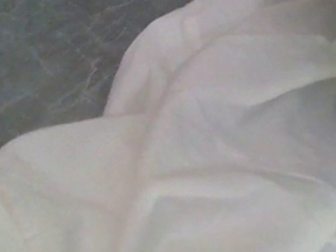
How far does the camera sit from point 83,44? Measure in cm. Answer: 30.8 cm
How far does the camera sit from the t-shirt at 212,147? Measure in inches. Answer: 8.7 in
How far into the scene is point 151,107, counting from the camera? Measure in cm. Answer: 26.2 cm
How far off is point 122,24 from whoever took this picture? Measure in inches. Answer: 12.5 in
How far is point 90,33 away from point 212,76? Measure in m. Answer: 0.104 m
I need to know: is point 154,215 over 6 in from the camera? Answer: yes
